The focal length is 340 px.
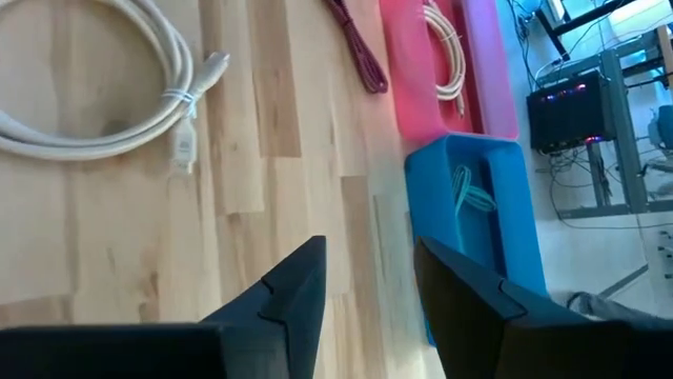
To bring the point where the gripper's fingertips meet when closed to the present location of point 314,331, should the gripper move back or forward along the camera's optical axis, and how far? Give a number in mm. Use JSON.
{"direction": "back", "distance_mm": 22}

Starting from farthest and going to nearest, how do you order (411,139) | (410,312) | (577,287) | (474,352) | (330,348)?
(577,287), (411,139), (410,312), (330,348), (474,352)

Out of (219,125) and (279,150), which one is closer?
(219,125)

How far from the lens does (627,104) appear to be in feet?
7.828

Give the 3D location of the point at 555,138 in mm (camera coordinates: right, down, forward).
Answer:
(1605, -389, 2559)

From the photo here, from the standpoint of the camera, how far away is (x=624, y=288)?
3.264 meters

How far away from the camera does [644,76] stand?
265.4 centimetres

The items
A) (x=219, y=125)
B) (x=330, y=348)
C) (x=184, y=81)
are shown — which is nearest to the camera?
(x=184, y=81)

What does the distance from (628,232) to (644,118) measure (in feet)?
4.859

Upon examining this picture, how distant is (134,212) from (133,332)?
24.2 centimetres

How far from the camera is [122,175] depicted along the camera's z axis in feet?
0.787

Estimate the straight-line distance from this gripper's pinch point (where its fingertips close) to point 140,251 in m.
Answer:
0.203

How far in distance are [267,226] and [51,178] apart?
0.502 ft

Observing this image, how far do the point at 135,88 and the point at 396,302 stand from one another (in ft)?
1.059

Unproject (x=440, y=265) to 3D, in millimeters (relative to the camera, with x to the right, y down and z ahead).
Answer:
(24, 19, 83)

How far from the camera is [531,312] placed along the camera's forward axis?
60 millimetres

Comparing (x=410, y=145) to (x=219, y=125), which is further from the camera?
(x=410, y=145)

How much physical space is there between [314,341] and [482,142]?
16.02 inches

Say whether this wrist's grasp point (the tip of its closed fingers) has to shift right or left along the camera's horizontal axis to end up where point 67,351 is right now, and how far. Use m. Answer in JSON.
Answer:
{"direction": "left", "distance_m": 0.039}

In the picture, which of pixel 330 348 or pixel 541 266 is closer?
pixel 330 348

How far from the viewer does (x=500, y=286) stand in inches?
2.75

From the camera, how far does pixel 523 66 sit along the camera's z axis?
2.788m

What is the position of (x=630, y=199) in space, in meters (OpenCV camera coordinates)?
(2.075, 0.069, 2.440)

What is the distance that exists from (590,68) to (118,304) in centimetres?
331.7

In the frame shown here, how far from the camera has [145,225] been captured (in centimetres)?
24.3

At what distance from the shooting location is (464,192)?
1.450ft

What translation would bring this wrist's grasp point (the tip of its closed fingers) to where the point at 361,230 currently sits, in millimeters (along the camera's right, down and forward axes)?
(9, 24, 258)
